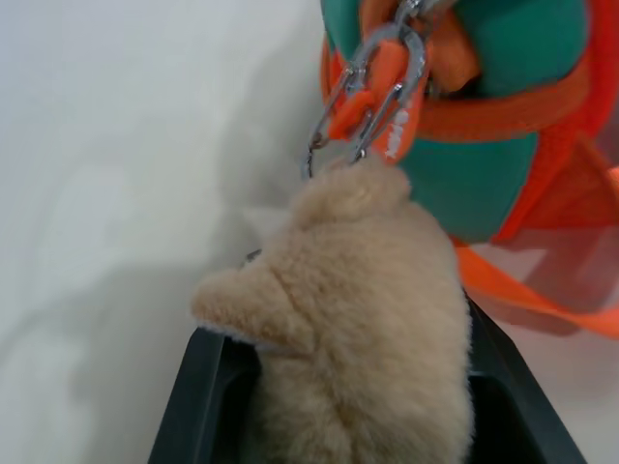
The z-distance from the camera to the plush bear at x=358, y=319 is 58 millimetres.
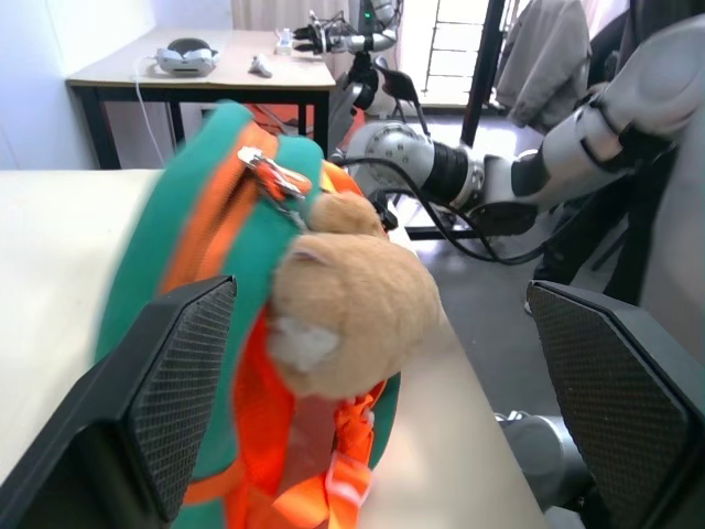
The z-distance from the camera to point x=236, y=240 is 178 millimetres.
